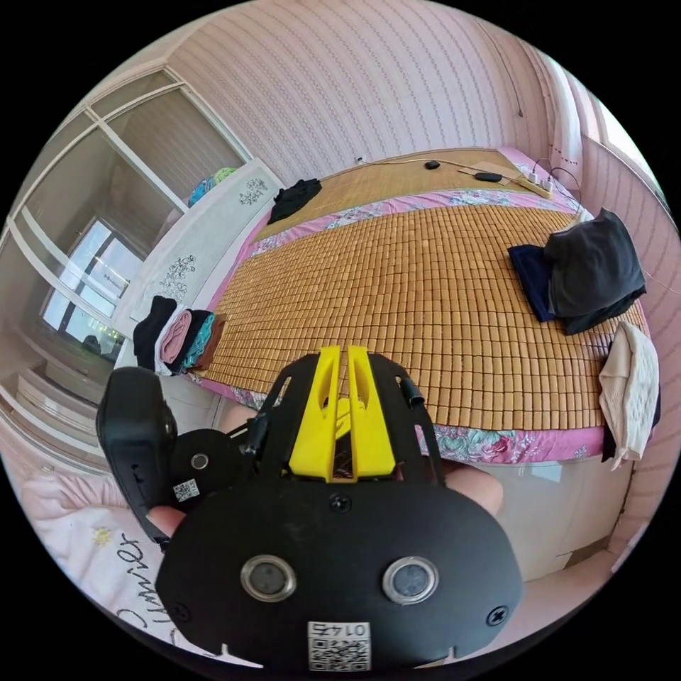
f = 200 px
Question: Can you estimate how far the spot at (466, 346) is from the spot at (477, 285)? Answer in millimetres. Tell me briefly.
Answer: 213 mm or so.

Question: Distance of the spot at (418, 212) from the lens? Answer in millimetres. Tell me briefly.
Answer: Around 757 mm.

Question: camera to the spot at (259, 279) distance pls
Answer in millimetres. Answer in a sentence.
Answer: The depth is 1068 mm.

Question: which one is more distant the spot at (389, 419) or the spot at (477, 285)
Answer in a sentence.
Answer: I'd go with the spot at (477, 285).

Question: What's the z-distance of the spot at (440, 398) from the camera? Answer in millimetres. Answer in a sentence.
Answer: I'd estimate 434 mm.

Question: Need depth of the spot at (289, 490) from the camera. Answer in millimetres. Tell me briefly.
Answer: Around 47 mm.

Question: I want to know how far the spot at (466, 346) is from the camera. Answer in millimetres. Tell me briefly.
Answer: Roughly 453 mm from the viewpoint.

